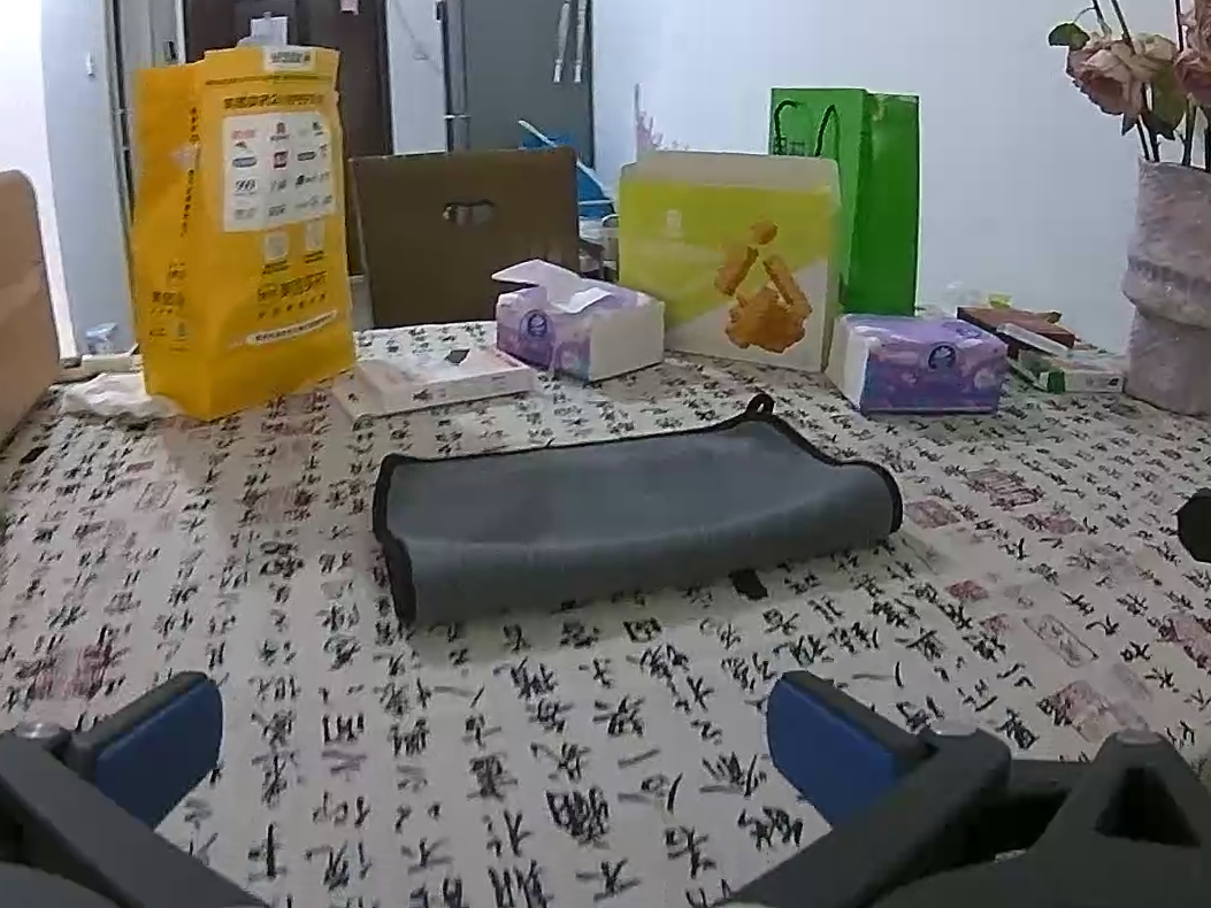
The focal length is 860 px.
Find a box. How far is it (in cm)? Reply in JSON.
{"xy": [581, 326], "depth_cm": 73.8}
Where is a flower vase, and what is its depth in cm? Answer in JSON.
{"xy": [1181, 281], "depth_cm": 60.6}
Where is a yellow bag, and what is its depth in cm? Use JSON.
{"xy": [236, 229], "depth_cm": 65.6}
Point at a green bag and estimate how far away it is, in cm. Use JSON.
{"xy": [861, 130], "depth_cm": 73.8}
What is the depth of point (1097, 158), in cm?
82.4
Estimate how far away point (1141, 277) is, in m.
0.656
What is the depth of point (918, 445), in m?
0.604
